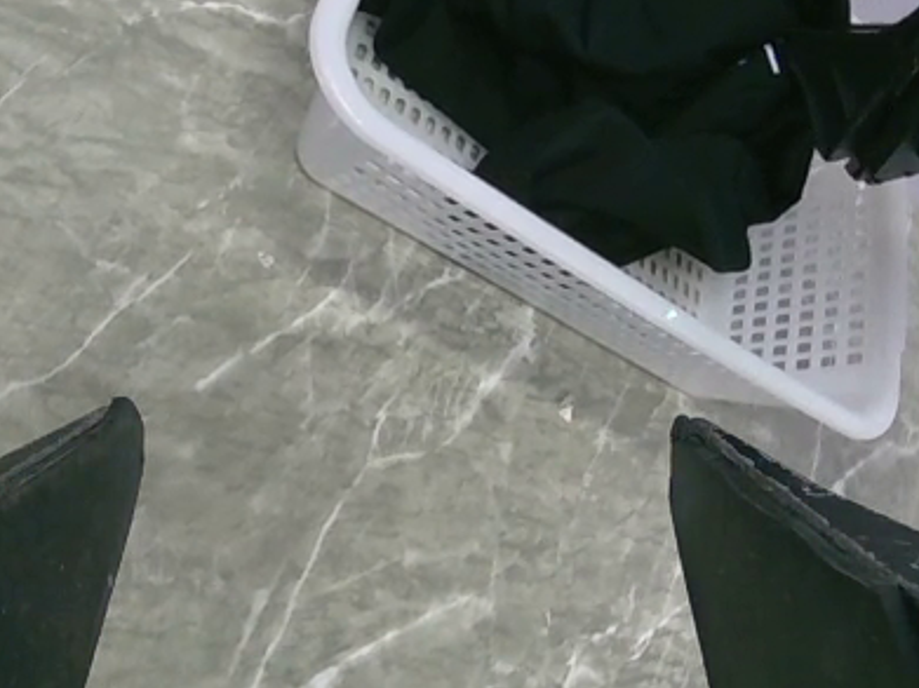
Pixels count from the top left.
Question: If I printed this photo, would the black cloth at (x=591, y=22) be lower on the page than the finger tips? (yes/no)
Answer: no

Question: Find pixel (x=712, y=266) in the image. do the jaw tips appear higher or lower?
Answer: lower

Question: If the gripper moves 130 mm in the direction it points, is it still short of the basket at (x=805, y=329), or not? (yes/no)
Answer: yes

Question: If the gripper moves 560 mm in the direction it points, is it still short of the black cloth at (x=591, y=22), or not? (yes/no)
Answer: no

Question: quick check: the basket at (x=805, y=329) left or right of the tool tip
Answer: right

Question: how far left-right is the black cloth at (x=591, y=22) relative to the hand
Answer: 7.3 cm to the right

